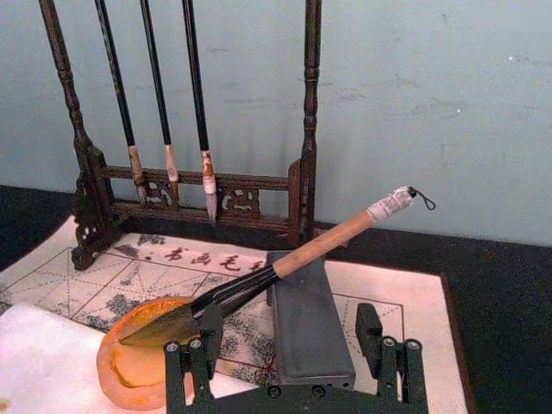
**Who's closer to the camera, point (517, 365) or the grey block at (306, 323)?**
the grey block at (306, 323)

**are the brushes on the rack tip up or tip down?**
They're hanging with their tips pointing down.

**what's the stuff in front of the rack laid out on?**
a gridded mat with Chinese characters

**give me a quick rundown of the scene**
A calligraphy setup: a dark carved wooden rack with three brushes hanging from it, behind a gridded mat with Chinese characters. A larger brush with a light wooden handle lies across a dark grey block, its tip over an orange dish. White paper or cloth is at the lower left, and black gripper jaws show at the bottom edge.

